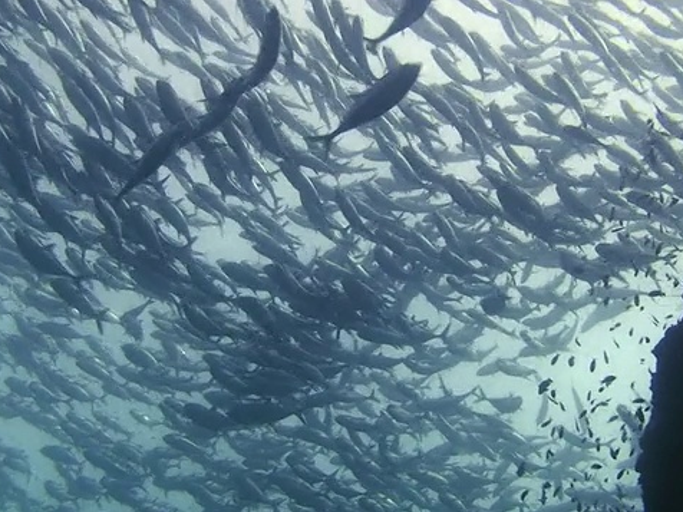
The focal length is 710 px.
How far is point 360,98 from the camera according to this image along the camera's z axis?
206 inches

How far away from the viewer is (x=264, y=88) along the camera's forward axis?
10.6 m

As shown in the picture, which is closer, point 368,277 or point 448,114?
point 448,114

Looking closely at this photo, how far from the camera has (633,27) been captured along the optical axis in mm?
10129

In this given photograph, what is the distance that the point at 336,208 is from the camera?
1209cm

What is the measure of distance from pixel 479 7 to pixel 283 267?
14.5 ft

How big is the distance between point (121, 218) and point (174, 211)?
2.30 feet

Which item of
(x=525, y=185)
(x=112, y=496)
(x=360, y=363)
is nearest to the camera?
(x=525, y=185)

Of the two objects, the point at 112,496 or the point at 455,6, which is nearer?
the point at 455,6

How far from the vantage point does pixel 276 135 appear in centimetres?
806

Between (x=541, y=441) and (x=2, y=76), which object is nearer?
(x=2, y=76)

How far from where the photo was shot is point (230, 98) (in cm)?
584

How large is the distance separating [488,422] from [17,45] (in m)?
11.7

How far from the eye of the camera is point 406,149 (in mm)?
9518

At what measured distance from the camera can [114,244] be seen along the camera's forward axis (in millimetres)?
10391

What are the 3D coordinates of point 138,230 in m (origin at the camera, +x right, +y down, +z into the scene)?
(-2.56, -0.33, 9.07)

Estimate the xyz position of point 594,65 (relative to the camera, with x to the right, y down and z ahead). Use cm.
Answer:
(393, -296, 1084)

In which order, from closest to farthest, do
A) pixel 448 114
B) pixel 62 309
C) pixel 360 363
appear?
pixel 448 114 → pixel 360 363 → pixel 62 309

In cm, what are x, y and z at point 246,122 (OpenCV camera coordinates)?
(-126, -177, 947)

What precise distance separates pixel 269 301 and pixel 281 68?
4044 mm

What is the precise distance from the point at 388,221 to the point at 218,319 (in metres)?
3.07

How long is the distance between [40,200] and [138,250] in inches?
69.8

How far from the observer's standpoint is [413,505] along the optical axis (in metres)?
16.6
